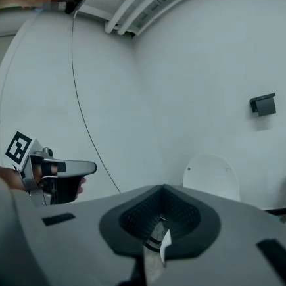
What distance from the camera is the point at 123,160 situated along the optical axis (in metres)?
0.94

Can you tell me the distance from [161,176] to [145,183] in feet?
0.86

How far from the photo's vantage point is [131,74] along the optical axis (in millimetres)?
1119

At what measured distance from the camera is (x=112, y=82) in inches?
37.51

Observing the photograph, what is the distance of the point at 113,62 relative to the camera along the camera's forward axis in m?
0.97

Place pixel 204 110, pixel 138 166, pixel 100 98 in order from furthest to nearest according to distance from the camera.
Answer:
pixel 138 166, pixel 100 98, pixel 204 110

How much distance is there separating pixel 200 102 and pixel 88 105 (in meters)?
0.98

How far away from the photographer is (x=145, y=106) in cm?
119.6

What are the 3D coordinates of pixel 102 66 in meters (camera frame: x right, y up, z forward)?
(-0.474, 0.815, 0.886)

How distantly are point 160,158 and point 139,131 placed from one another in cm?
43.0

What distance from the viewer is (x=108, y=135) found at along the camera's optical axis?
0.88 meters

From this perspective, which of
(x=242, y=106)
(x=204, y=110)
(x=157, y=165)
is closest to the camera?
(x=242, y=106)

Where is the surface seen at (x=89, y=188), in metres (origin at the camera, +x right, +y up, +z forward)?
(-0.425, -0.354, 0.723)

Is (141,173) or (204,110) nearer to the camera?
(204,110)

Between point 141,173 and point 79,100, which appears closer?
point 79,100

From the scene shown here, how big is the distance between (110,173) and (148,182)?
17.59 inches

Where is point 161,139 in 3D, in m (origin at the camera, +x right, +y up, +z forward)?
(0.227, 0.047, 1.168)

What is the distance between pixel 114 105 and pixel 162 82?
0.58m

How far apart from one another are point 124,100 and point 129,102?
57 millimetres

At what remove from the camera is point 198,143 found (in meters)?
0.83

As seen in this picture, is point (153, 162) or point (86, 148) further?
point (153, 162)

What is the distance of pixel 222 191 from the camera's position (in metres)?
0.44

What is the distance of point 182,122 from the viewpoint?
36.02 inches
